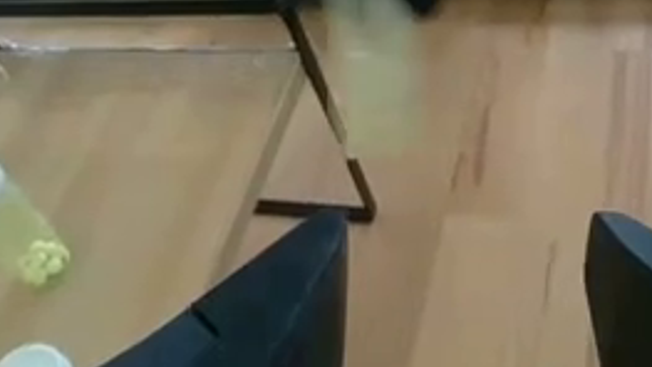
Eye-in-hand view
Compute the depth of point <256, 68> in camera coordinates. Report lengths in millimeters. The camera is 399 millimeters from point <256, 68>.
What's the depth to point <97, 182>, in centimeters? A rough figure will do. About 38 centimeters.
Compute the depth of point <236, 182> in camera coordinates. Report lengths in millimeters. I'd say 358 millimeters.
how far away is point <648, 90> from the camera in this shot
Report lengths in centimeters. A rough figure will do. Approximately 50 centimeters.
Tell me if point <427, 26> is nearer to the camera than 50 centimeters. Nope.
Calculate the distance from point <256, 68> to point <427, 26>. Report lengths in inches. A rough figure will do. 9 inches or so.
